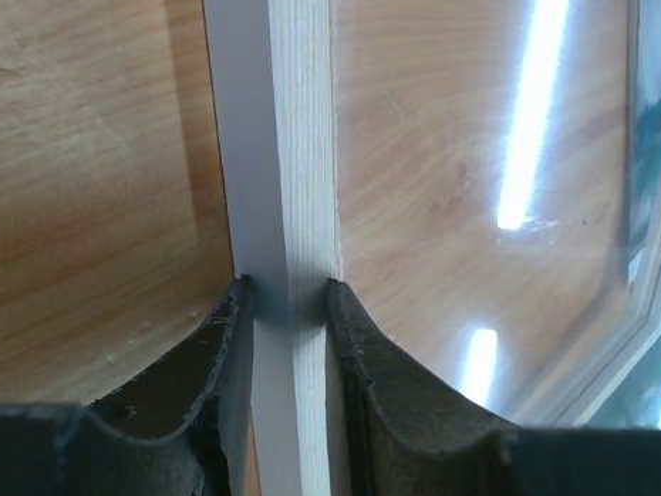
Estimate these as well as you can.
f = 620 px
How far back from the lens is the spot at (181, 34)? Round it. 12 centimetres
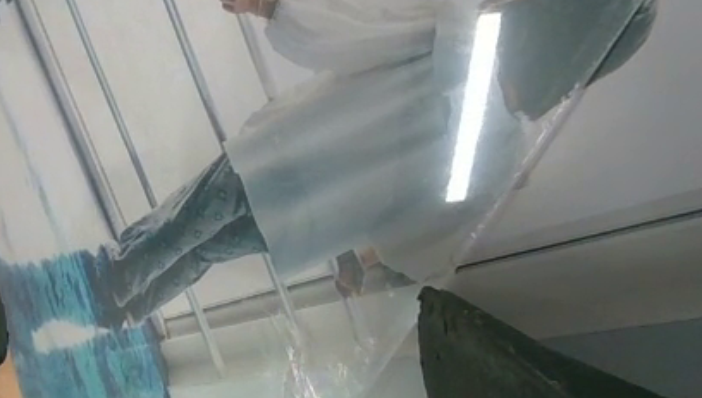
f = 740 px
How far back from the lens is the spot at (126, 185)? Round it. 22 centimetres
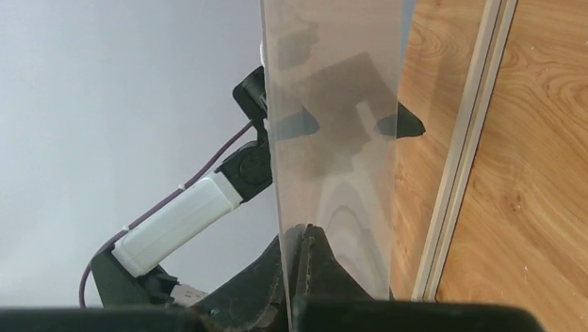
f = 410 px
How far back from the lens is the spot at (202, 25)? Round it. 72 centimetres
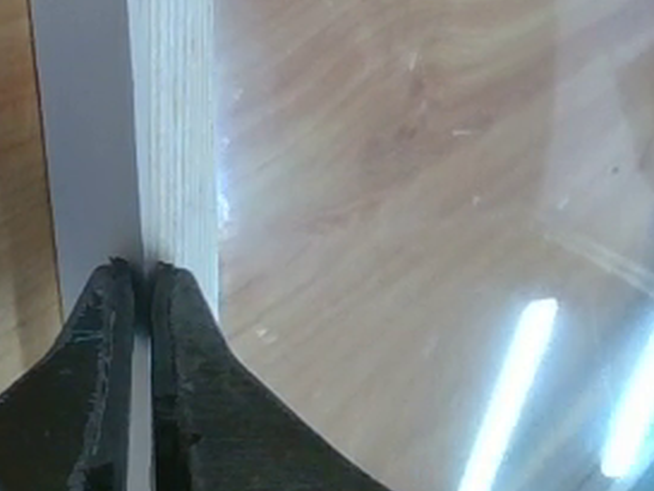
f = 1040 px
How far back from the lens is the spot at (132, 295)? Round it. 13 centimetres
